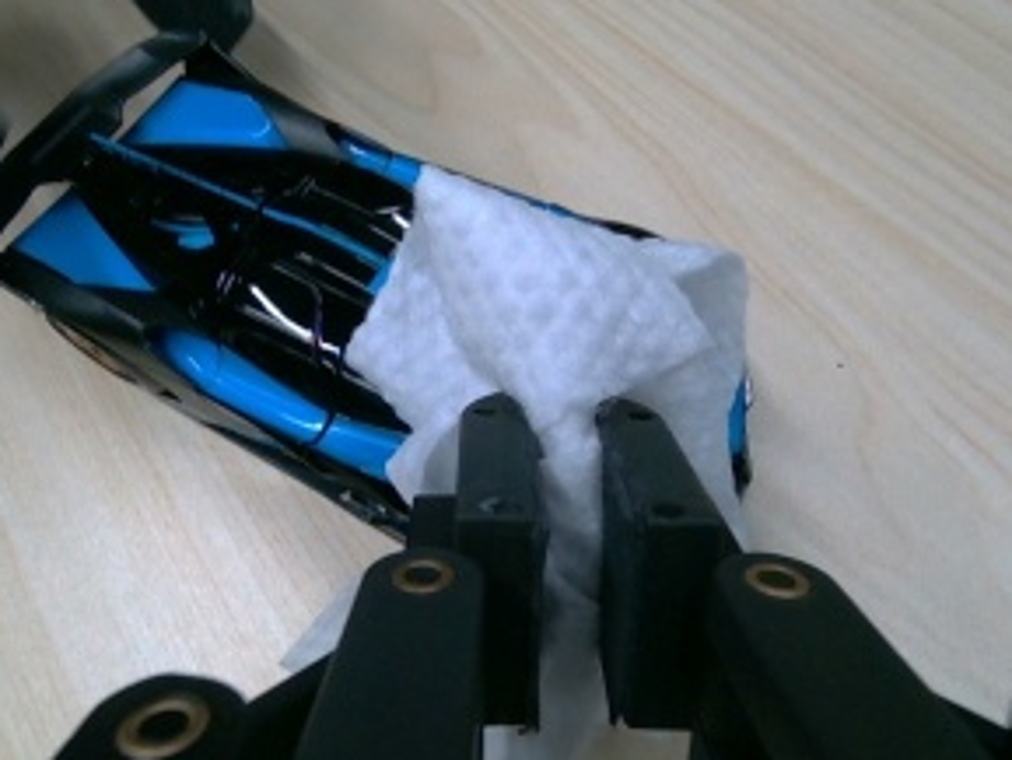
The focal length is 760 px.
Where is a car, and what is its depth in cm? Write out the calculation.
Pixel: (204, 260)
Edges: (164, 401), (330, 121)
Apparent span = sqrt((330 - 164)^2 + (401 - 121)^2) = 326 px
True span ≈ 6.4 cm
Distance = focal length * true span / apparent span = 760 * 6.4 / 326 = 14.9 cm
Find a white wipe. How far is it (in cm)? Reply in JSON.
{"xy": [548, 309], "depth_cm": 9.3}
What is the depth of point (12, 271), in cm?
14.1
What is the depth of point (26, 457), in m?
0.155
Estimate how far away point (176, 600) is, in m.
0.138
